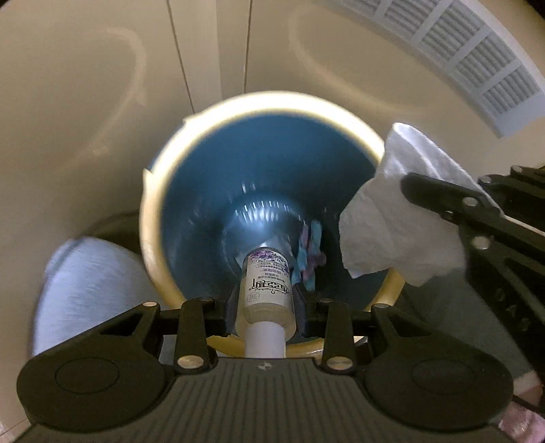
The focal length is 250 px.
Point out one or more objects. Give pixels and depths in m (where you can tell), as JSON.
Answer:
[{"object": "small labelled bottle", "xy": [267, 283], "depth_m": 0.132}, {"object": "blue trash bin", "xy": [211, 191]}, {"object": "white paper towel", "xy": [392, 232]}]

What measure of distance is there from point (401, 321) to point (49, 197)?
29.3 cm

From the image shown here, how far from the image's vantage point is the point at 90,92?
0.149 metres

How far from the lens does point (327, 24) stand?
18.2 centimetres

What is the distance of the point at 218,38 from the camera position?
249mm

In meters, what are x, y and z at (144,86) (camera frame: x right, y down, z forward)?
(-0.122, -0.141, 0.204)

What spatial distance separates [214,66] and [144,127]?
12.8 cm

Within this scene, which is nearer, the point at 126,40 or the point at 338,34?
the point at 126,40

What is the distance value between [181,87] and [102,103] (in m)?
0.118

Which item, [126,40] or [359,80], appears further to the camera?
[359,80]

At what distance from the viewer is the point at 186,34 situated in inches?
7.92

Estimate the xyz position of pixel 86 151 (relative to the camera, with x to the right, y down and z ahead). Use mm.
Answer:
(-173, -73, 190)

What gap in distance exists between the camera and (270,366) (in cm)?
5.9

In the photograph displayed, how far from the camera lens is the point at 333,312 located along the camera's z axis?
9.3 cm

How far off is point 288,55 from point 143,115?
17.8 cm

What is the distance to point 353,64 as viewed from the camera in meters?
0.219

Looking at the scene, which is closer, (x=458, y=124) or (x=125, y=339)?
(x=125, y=339)

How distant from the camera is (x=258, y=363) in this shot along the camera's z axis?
60 mm
